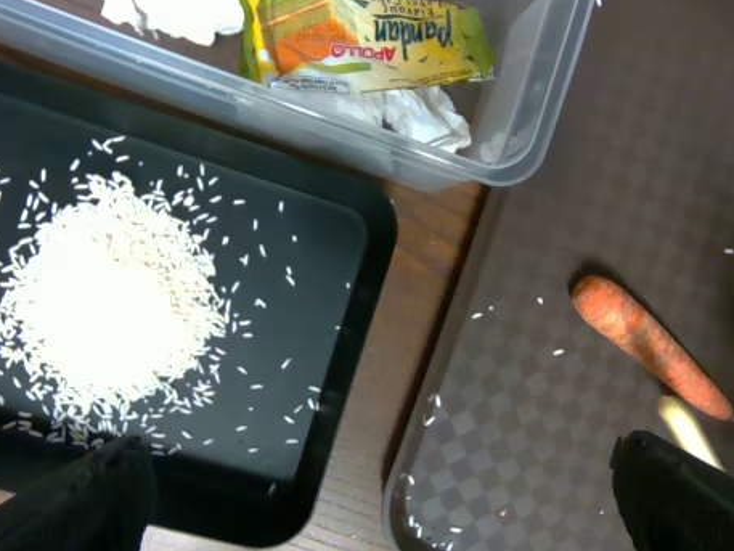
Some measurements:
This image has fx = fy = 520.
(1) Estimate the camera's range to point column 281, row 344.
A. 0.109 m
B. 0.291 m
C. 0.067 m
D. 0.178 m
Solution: B. 0.291 m
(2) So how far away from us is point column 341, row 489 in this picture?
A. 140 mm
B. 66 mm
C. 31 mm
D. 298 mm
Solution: D. 298 mm
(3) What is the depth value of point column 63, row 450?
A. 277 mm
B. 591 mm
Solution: A. 277 mm
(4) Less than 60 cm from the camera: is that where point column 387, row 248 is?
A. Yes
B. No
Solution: A. Yes
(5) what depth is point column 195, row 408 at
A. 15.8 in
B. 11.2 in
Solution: B. 11.2 in
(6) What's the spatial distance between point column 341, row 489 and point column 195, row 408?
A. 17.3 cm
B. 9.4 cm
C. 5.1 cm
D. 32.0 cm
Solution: B. 9.4 cm
